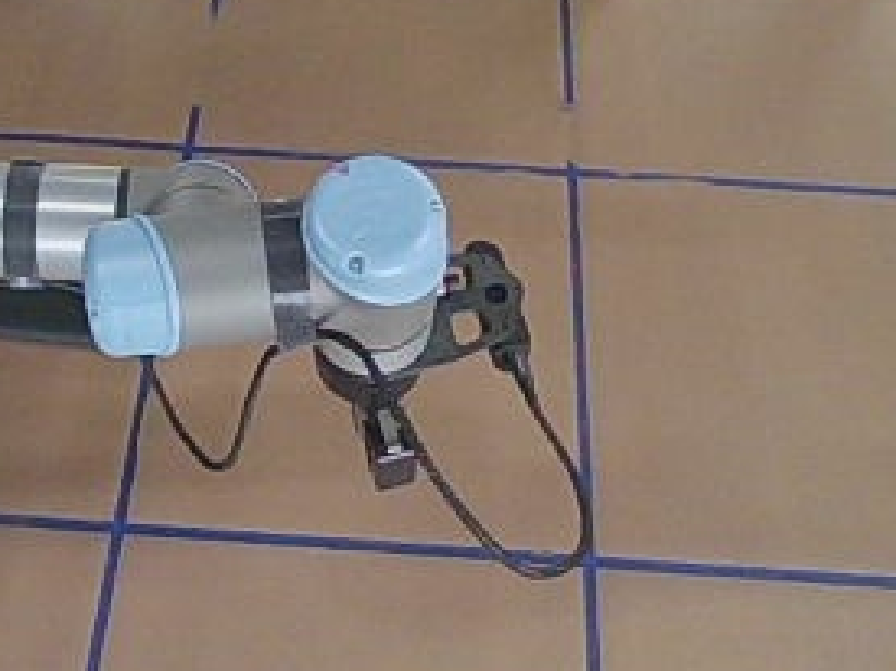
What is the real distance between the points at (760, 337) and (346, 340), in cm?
58.4
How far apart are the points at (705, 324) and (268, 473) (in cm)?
43.6
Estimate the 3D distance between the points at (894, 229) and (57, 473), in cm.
83.8
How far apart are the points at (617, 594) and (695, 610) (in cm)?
6.4
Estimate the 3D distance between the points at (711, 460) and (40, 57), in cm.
81.2
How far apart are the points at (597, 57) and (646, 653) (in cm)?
63.6
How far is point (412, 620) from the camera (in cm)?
98.0
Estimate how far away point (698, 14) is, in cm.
136.8
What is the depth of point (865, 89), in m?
1.302
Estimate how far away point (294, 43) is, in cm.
134.0
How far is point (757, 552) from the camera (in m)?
1.014
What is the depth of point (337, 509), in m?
1.027
